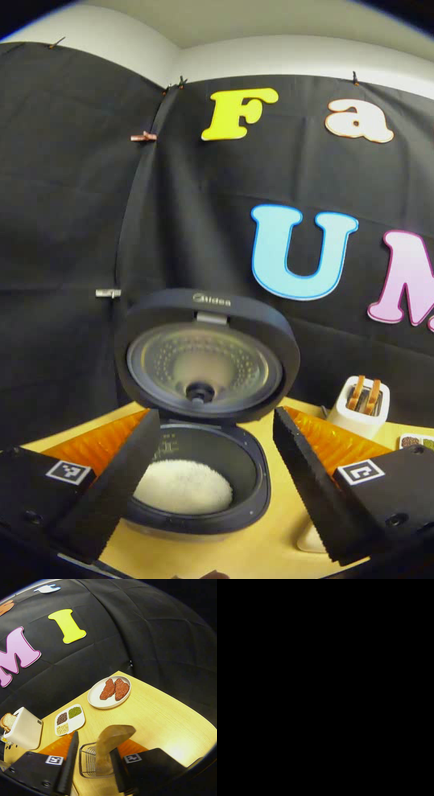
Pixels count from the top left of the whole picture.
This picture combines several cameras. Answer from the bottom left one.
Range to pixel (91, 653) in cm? 61.4 centimeters
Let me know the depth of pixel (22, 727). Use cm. 25.3 centimeters
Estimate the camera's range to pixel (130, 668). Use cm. 85.8 centimeters
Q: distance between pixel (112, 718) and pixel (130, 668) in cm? 65.7 centimeters
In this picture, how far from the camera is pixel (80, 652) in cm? 56.9 centimeters
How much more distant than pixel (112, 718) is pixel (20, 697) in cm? 10.5 centimeters
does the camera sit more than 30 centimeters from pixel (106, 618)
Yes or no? Yes
